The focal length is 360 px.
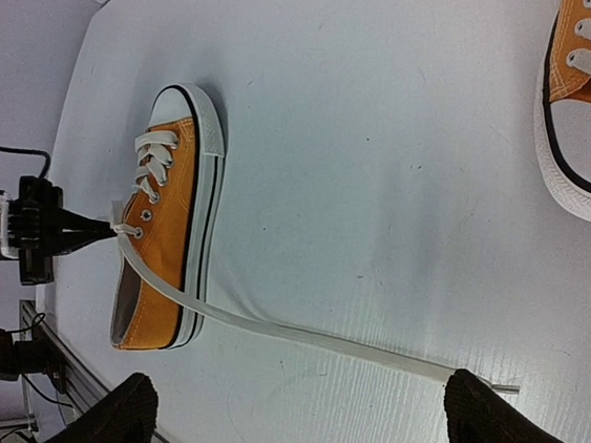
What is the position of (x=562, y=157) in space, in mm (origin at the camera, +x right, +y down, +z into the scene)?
(118, -27, 128)

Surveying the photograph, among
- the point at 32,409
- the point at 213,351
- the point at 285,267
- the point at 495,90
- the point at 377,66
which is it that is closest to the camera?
the point at 495,90

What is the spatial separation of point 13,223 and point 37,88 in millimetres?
653

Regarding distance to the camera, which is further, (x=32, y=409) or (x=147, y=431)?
(x=32, y=409)

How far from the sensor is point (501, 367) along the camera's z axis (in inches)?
6.61

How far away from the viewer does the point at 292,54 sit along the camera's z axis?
0.926 feet

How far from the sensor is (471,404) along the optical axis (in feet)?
0.253

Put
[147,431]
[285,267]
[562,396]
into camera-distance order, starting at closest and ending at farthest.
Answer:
[147,431], [562,396], [285,267]

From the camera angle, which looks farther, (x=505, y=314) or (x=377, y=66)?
(x=377, y=66)

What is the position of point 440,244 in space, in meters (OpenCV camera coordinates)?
(0.084, 0.013, 0.198)

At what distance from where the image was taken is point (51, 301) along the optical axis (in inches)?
22.97

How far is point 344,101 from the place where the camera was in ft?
0.810

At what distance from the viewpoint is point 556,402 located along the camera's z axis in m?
0.145

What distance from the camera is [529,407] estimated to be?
15.4cm

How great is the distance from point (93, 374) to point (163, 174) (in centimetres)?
36.1

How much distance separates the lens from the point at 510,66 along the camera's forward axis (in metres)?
0.179

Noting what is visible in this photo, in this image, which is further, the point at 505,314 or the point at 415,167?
the point at 415,167

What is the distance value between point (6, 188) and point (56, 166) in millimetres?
131

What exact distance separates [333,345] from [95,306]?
0.382m

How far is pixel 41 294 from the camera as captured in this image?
633mm

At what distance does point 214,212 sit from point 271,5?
205mm

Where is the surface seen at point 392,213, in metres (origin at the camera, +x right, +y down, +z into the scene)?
(0.060, -0.005, 0.218)

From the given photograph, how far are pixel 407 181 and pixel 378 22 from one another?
0.125m
